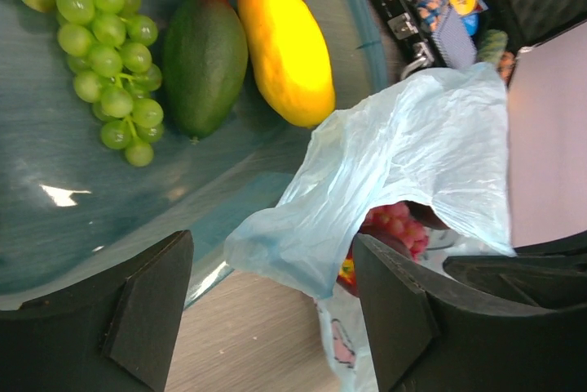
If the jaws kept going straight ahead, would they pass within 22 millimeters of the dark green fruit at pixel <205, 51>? no
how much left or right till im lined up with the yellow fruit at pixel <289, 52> With respect to the gripper tips, the lateral displacement of the yellow fruit at pixel <289, 52> is 12 millimeters to the right.
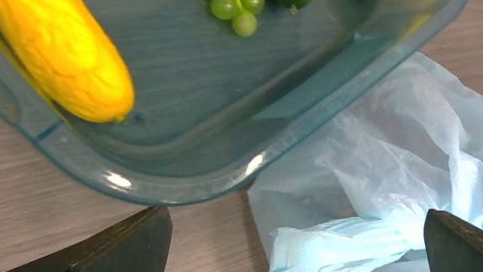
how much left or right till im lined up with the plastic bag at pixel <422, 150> With respect to the gripper tips, the lateral displacement of the plastic bag at pixel <422, 150> is 74 millimeters to the right.
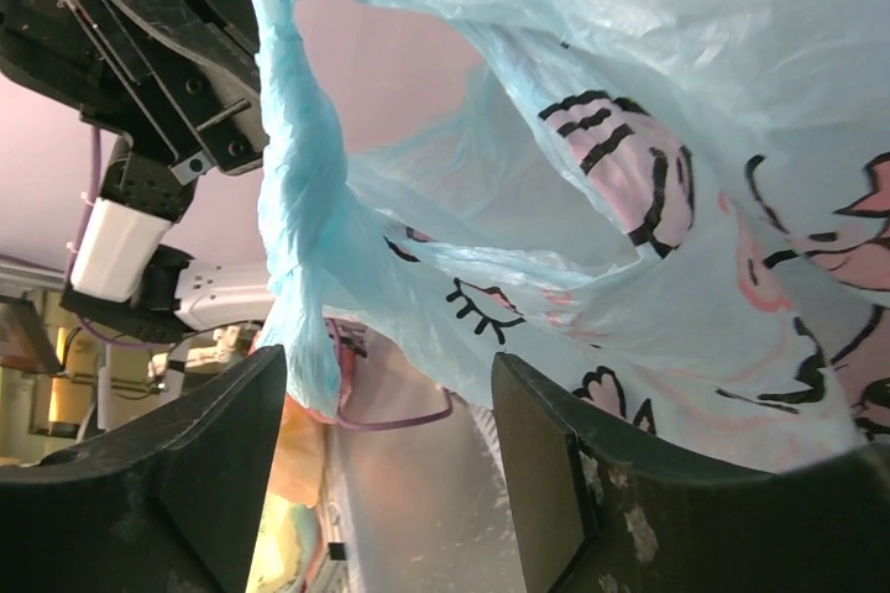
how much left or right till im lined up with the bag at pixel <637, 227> With respect to the gripper tips, the lateral displacement of the bag at pixel <637, 227> is 53 millimeters to the right.
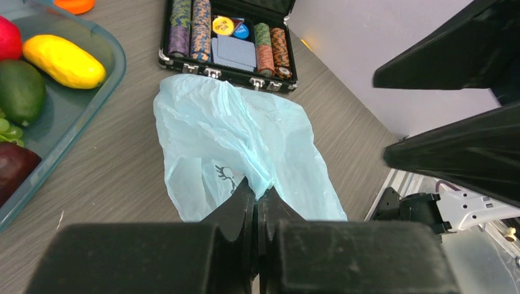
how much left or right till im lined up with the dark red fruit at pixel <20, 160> With respect to the gripper tips, the lateral displacement of the dark red fruit at pixel <20, 160> is 280 millimeters to the left.
